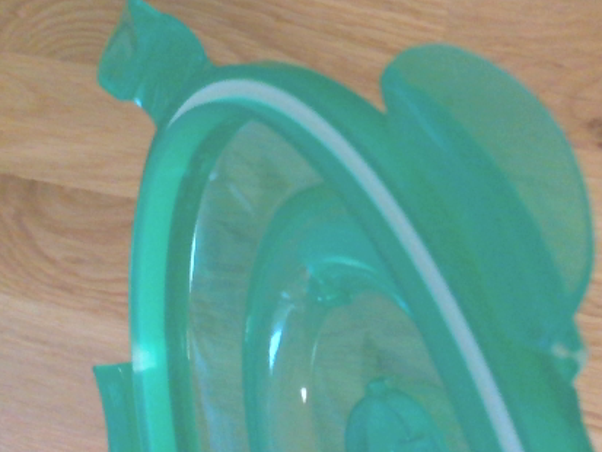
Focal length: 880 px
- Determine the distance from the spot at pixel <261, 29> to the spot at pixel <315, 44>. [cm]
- 2.3cm
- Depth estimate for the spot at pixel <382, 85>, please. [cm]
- 33.4cm
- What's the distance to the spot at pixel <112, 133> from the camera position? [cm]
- 36.4cm
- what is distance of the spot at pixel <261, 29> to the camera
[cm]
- 34.4cm
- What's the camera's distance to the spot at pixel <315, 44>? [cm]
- 33.8cm
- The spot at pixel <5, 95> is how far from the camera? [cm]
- 37.5cm
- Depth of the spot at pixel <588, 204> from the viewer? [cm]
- 32.3cm
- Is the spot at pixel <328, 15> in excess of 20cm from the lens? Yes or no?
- yes
